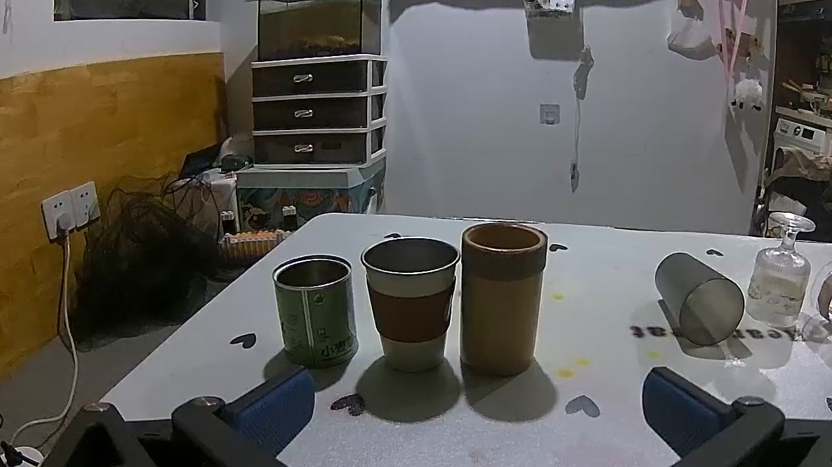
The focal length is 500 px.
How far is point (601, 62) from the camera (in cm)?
123.4
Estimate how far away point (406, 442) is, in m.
0.342
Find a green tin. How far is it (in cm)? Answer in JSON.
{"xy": [314, 310], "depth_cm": 40.1}
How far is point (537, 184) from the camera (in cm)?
137.6
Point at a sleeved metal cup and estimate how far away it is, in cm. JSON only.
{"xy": [411, 305], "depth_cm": 39.0}
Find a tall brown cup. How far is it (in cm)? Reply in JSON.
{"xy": [503, 299], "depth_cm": 39.3}
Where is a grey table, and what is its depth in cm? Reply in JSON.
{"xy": [480, 449], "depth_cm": 33.8}
